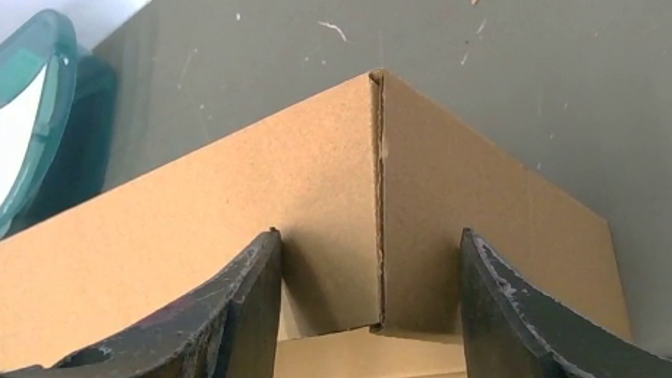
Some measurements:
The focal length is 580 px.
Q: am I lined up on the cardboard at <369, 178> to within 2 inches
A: yes
